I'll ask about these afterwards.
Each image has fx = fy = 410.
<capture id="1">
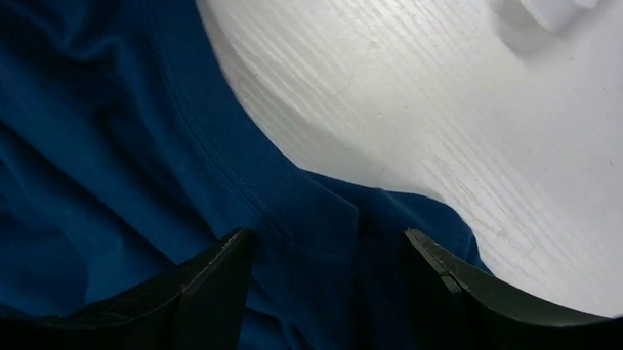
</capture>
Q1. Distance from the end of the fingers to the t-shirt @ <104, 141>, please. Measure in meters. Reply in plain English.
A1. Measured from the fingertips, the t-shirt @ <104, 141> is 0.101 m away.

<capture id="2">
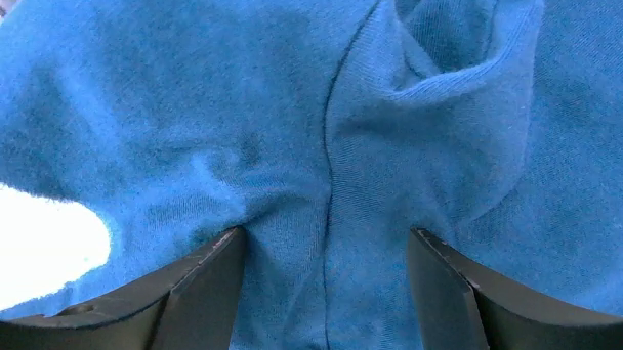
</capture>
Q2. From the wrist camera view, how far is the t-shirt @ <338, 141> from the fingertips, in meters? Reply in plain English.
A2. The t-shirt @ <338, 141> is located 0.041 m from the end effector's fingertips.

